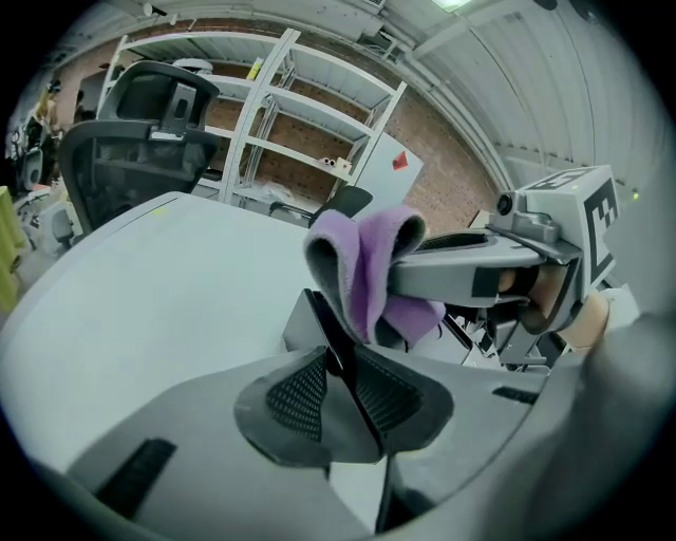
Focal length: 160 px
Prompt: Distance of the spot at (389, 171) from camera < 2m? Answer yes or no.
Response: yes

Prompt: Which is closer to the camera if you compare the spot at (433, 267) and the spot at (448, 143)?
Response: the spot at (433, 267)

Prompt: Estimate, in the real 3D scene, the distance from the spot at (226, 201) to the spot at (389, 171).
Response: 1.465m

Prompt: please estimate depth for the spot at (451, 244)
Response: 0.126m

